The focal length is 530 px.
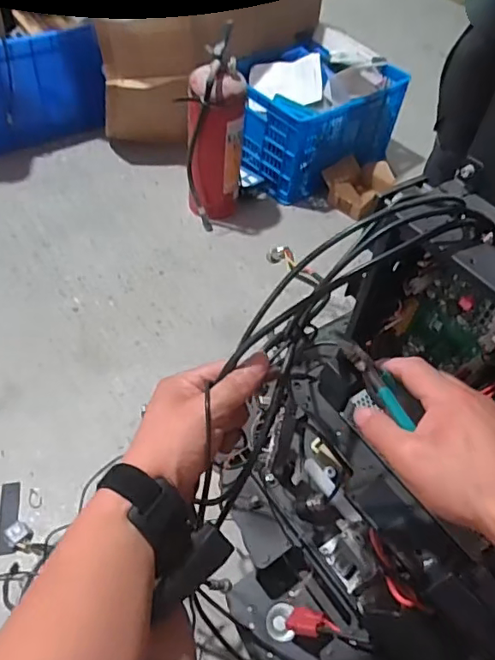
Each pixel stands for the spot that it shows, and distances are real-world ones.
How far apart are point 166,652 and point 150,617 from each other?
0.034 m

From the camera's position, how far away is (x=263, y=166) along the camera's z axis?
1506 millimetres

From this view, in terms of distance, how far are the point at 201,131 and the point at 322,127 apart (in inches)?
13.08

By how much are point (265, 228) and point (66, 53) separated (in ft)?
2.429

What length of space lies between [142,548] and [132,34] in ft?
4.420

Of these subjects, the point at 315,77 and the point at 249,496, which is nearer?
the point at 249,496

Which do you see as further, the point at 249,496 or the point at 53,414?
the point at 53,414

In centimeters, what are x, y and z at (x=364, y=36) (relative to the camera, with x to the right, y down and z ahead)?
(41.9, -105.2, 190.0)

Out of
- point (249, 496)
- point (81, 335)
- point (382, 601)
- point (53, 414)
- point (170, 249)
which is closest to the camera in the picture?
point (382, 601)

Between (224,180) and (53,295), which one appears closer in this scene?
(53,295)

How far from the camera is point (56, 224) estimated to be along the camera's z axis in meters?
1.394

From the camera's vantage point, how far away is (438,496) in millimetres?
326

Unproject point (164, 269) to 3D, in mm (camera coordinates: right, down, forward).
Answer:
(-205, -150, 1313)

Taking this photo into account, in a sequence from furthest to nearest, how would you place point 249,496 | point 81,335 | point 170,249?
point 170,249
point 81,335
point 249,496

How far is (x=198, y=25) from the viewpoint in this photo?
1299mm

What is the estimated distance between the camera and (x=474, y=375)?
47.0 centimetres

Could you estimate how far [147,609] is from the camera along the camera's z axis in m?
0.333

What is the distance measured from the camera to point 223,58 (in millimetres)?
1166

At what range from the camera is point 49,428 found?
3.348 feet

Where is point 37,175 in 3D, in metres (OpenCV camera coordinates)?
(-0.602, -0.443, 1.518)

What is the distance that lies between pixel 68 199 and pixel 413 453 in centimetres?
134.7

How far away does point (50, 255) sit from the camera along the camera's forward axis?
131.8 centimetres

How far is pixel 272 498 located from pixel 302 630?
0.570 feet
